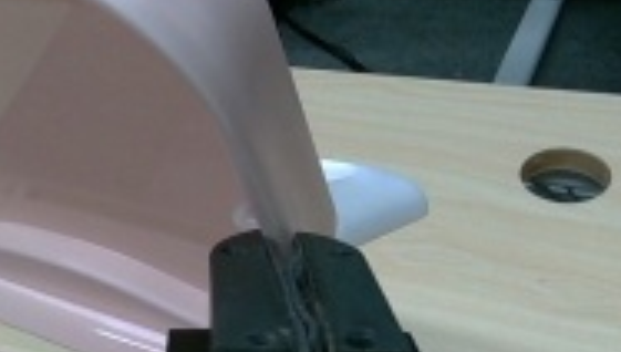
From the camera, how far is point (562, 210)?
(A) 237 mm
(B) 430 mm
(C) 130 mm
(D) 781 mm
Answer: B
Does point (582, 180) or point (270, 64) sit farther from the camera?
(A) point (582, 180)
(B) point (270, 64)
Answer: A
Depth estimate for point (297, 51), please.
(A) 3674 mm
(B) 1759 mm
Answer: B
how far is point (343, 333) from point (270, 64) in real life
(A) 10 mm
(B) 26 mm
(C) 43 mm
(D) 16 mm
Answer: C
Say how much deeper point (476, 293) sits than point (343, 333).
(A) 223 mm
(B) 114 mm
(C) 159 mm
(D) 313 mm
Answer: D
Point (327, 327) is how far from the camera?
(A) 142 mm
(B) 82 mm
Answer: B
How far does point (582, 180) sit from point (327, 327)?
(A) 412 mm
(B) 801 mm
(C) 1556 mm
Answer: A
